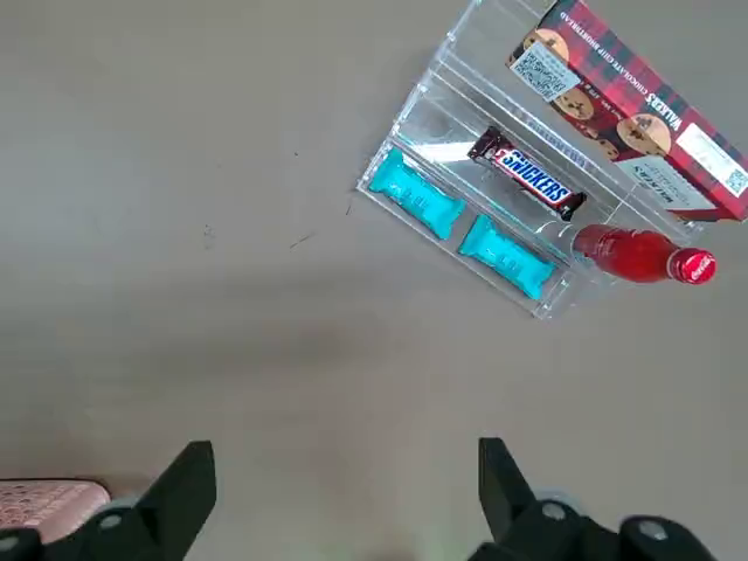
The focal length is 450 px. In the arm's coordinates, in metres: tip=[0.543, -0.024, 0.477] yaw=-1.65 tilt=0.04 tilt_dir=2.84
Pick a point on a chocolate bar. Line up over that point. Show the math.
Chocolate bar: pixel (492, 151)
Going straight down, the gripper lands at: (373, 269)
Error right in the image: about 0.135 m
Error up in the image: about 0.144 m
Image right, in the arm's axes = (cos(yaw), sin(yaw)) = (cos(-1.65), sin(-1.65)) = (-0.079, -0.997)
Image up, in the arm's axes = (-sin(yaw), cos(yaw)) = (0.997, -0.079)
Move = error right * image right + error up * image up = 0.135 * (-0.079, -0.997) + 0.144 * (0.997, -0.079) = (0.133, -0.146) m
Target = tip + move = (0.543, -0.024) + (0.133, -0.146) = (0.676, -0.170) m
Distance to move = sqrt(0.133^2 + (-0.146)^2) = 0.197 m
Already lined up (within 0.02 m)? 0.197 >= 0.02, so no
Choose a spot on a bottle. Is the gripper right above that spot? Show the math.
Bottle: pixel (639, 256)
Going straight down, the gripper lands at: (373, 269)
Error right in the image: about 0.251 m
Error up in the image: about 0.036 m
Image right, in the arm's axes = (cos(yaw), sin(yaw)) = (cos(-1.65), sin(-1.65)) = (-0.079, -0.997)
Image up, in the arm's axes = (-sin(yaw), cos(yaw)) = (0.997, -0.079)
Move = error right * image right + error up * image up = 0.251 * (-0.079, -0.997) + 0.036 * (0.997, -0.079) = (0.016, -0.253) m
Target = tip + move = (0.543, -0.024) + (0.016, -0.253) = (0.559, -0.277) m
Distance to move = sqrt(0.016^2 + (-0.253)^2) = 0.254 m
Lined up (within 0.02 m)? 0.254 >= 0.02, so no
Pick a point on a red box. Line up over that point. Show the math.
Red box: pixel (569, 59)
Going straight down, the gripper lands at: (373, 269)
Error right in the image: about 0.161 m
Error up in the image: about 0.196 m
Image right, in the arm's axes = (cos(yaw), sin(yaw)) = (cos(-1.65), sin(-1.65)) = (-0.079, -0.997)
Image up, in the arm's axes = (-sin(yaw), cos(yaw)) = (0.997, -0.079)
Move = error right * image right + error up * image up = 0.161 * (-0.079, -0.997) + 0.196 * (0.997, -0.079) = (0.183, -0.176) m
Target = tip + move = (0.543, -0.024) + (0.183, -0.176) = (0.726, -0.200) m
Distance to move = sqrt(0.183^2 + (-0.176)^2) = 0.254 m
Already lined up (within 0.02 m)? 0.254 >= 0.02, so no
